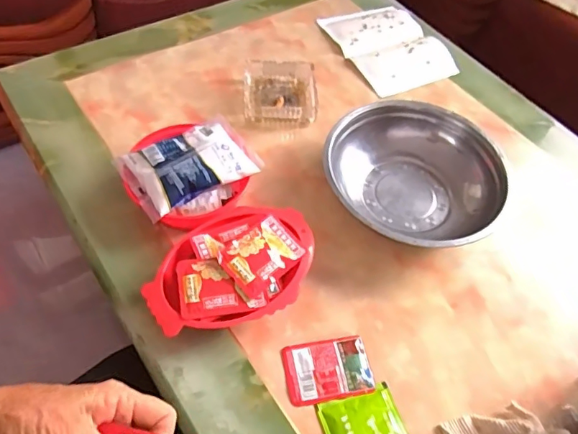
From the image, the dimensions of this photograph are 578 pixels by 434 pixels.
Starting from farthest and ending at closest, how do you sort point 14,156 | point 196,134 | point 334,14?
point 14,156, point 334,14, point 196,134

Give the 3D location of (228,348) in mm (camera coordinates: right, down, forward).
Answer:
(-72, 157, 593)

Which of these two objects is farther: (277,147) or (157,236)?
(277,147)

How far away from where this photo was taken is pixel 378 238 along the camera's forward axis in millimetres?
698

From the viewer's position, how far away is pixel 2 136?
133.0cm

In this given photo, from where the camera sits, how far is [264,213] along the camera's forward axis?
0.651 meters

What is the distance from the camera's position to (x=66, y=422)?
302 mm

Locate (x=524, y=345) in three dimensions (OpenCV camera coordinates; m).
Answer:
(0.295, 0.162, 0.624)

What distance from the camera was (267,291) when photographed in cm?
58.9

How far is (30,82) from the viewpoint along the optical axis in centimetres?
84.5

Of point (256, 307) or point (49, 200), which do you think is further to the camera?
point (49, 200)

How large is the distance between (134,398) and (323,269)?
1.172 feet

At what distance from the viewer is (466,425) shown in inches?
21.89

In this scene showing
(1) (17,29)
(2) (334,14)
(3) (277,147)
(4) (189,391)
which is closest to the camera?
(4) (189,391)

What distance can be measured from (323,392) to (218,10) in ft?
2.539

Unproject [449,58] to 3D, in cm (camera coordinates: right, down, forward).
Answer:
(30.6, -30.2, 94.8)

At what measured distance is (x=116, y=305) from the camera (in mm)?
622

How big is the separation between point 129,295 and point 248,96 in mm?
376

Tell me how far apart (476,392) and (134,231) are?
479mm

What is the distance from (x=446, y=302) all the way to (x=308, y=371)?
0.208m

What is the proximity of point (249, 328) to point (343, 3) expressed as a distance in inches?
30.50

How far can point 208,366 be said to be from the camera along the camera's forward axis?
1.906 ft

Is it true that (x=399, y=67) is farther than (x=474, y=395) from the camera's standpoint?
Yes
